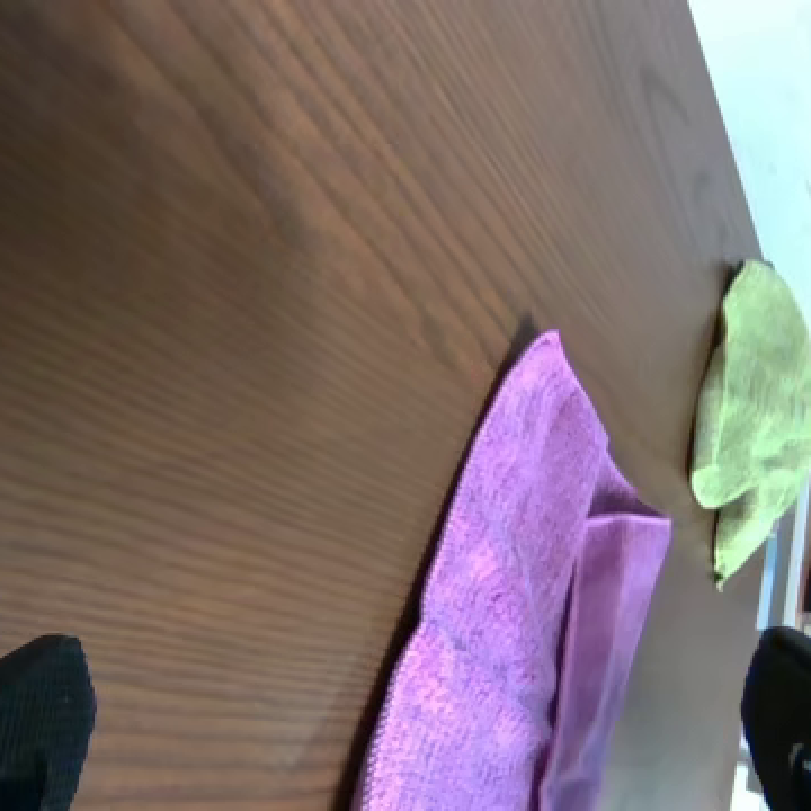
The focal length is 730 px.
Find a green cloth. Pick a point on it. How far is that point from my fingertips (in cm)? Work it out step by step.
Where the fingertips would meet: at (397, 666), depth ≈ 9.5 cm
Green cloth: at (762, 395), depth ≈ 62.4 cm
Ahead = object depth - fingertip depth = 62.4 - 9.5 = 52.9 cm
Right of the fingertips ≈ 30.7 cm
Down from the fingertips ≈ -4.4 cm
Distance = sqrt(ahead^2 + right^2 + down^2) = sqrt(52.9^2 + 30.7^2 + (-4.4)^2) = 61.3 cm
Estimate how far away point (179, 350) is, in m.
0.183
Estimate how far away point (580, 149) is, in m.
0.374
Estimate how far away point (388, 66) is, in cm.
24.1
